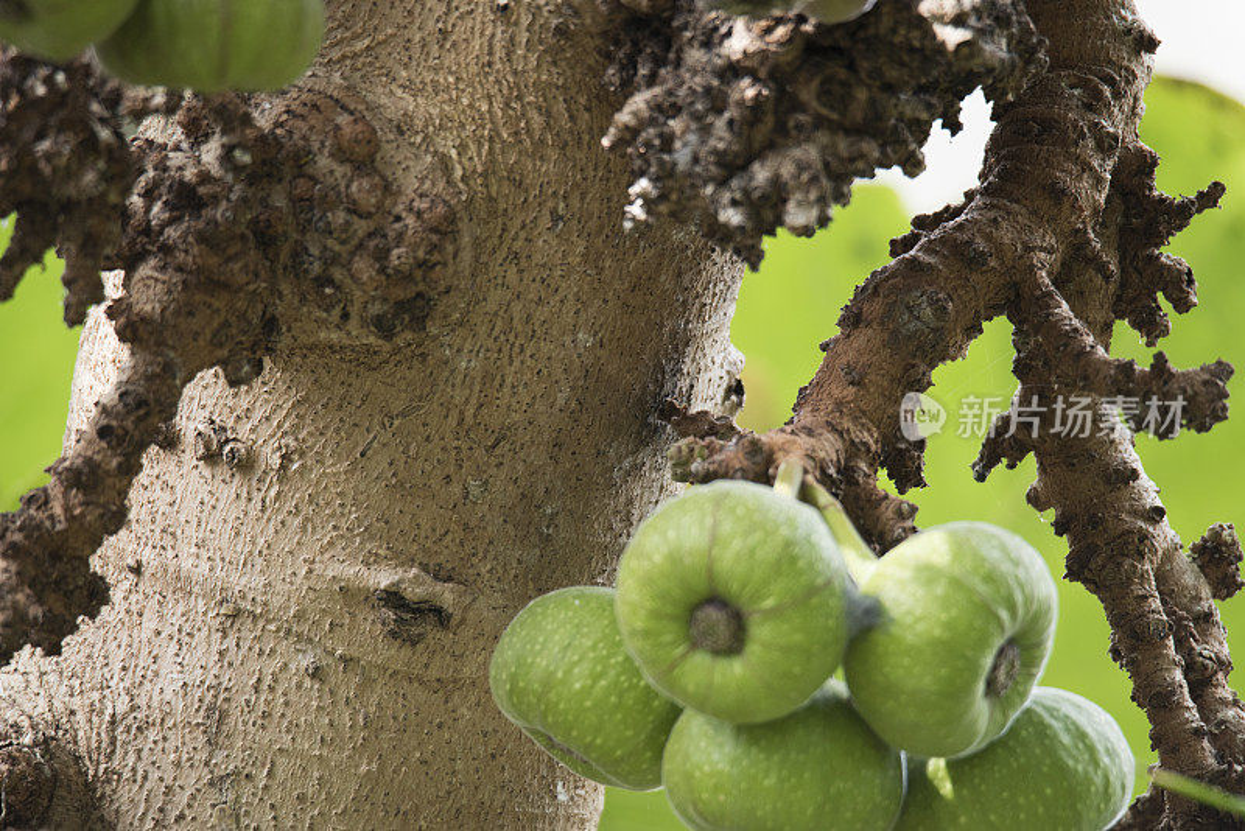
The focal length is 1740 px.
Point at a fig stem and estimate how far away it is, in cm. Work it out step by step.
Pixel: (842, 532)
Opposite edges: (810, 481), (869, 575)
Span in the image = √((869 - 810)² + (575 - 481)²) = 111 px
Actual span ≈ 1.9 cm
Distance from the camera = focal length × actual span / span in the image = 1740 × 1.9 / 111 = 29.8 cm
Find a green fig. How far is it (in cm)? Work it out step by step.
Pixel: (733, 603)
Opposite edges: (677, 500), (792, 708)
Span in the image = √((792 - 677)² + (708 - 500)²) = 238 px
Actual span ≈ 3.9 cm
Distance from the camera = focal length × actual span / span in the image = 1740 × 3.9 / 238 = 28.5 cm
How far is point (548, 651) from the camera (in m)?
0.321
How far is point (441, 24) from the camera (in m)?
0.357
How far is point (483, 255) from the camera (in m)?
0.356
